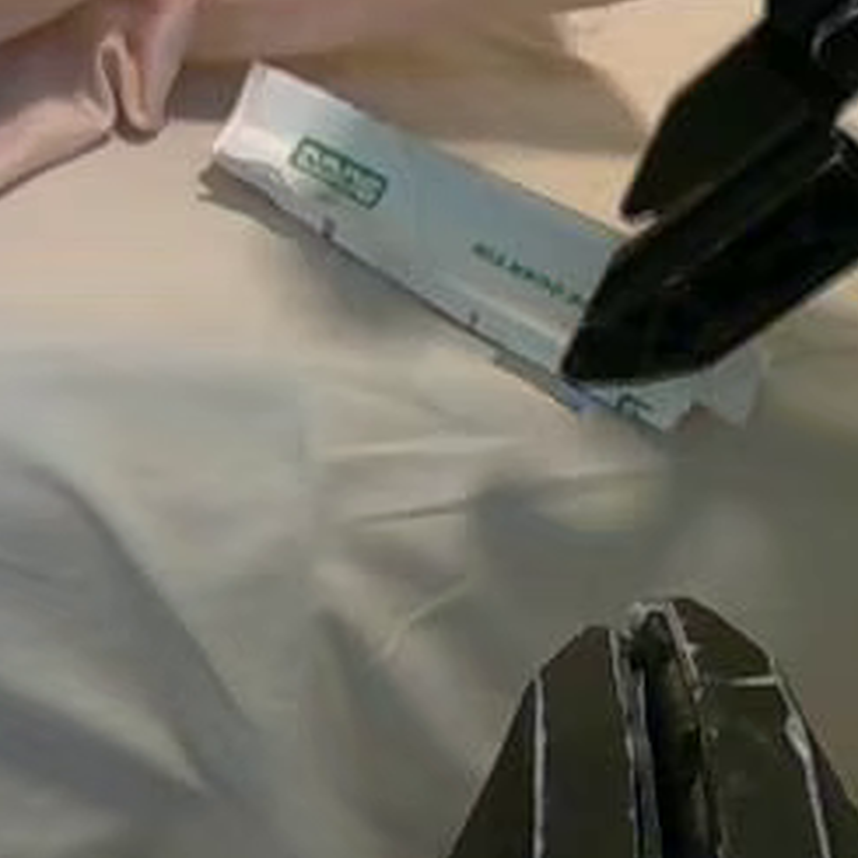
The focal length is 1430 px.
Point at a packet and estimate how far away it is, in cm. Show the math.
Pixel: (418, 222)
Opposite edges: (244, 87), (743, 417)
Size in the image = sqrt((743 - 244)^2 + (417 - 87)^2) = 598 px
True size: about 15.7 cm
Distance = focal length * true size / size in the image = 1430 * 15.7 / 598 = 37.5 cm
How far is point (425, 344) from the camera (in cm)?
35.3
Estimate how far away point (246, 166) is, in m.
0.361
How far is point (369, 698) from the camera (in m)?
0.363
